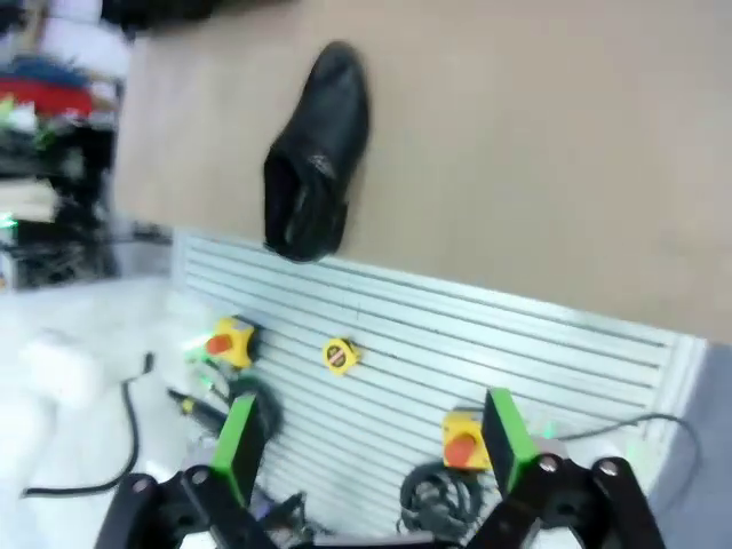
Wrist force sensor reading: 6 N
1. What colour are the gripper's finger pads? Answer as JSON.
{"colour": "green"}
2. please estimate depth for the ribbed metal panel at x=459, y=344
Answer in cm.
Around 60.7 cm.
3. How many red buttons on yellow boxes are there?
There are two red buttons on yellow boxes.
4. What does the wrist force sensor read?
The wrist force sensor reads 6 N.
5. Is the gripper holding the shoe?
No, the gripper isn't holding the shoe.
